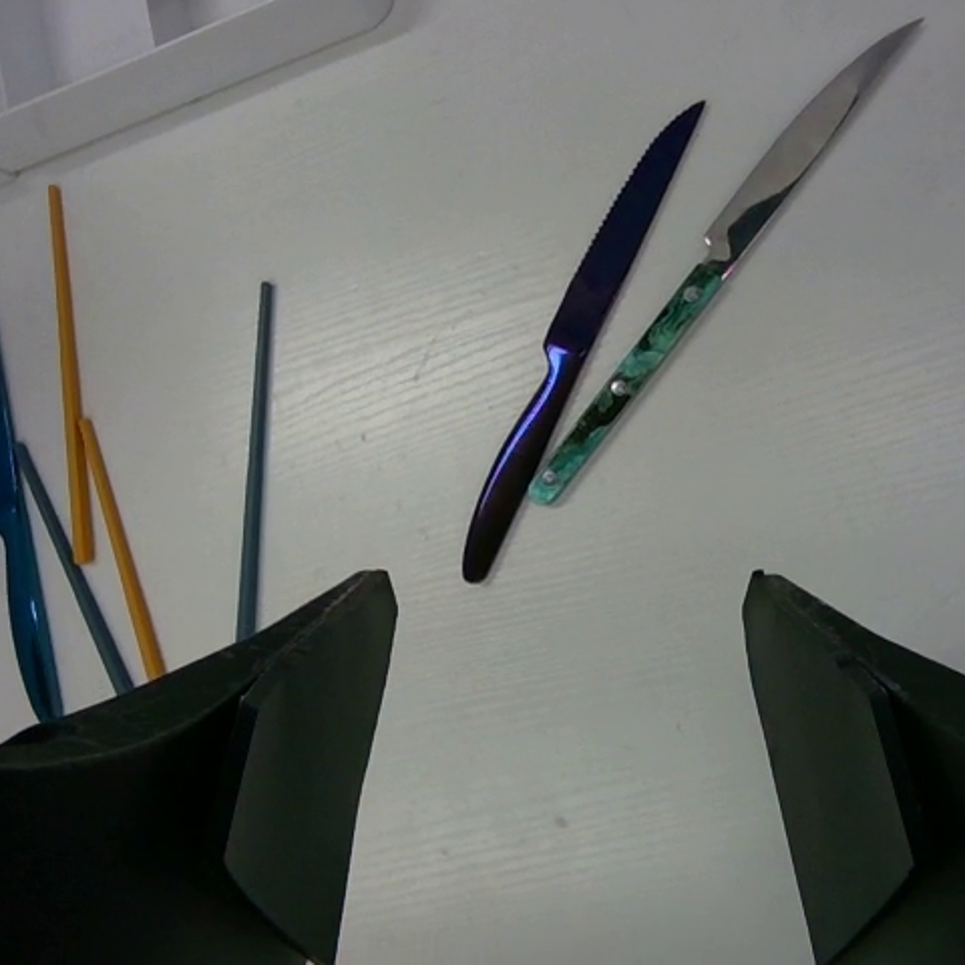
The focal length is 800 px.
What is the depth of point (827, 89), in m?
0.303
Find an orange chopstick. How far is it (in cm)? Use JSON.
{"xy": [139, 614], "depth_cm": 36.8}
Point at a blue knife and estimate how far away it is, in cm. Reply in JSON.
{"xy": [5, 503], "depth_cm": 38.9}
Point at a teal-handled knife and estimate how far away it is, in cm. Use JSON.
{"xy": [815, 129], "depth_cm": 30.4}
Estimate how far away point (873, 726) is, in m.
0.084
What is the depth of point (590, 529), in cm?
32.2
